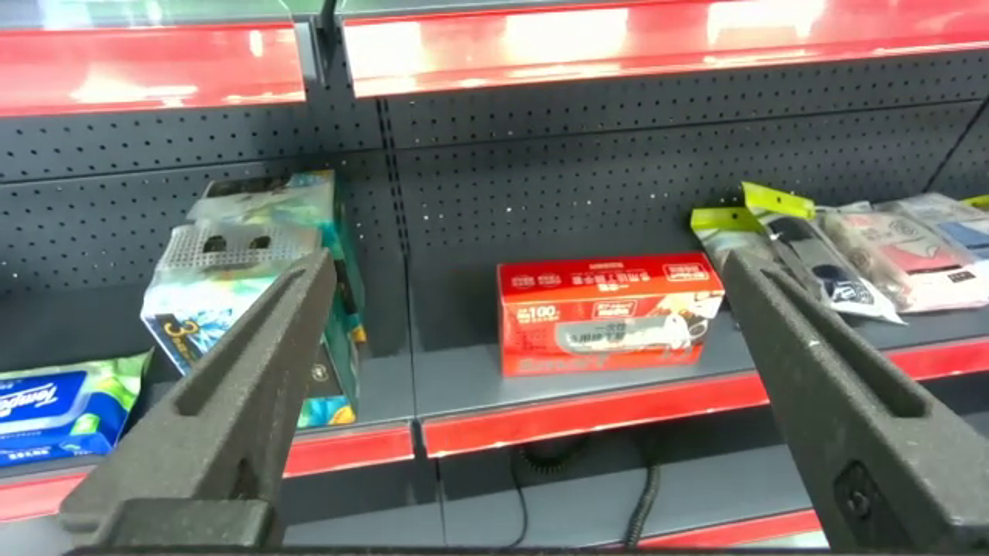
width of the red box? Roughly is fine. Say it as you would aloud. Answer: Thirteen centimetres.
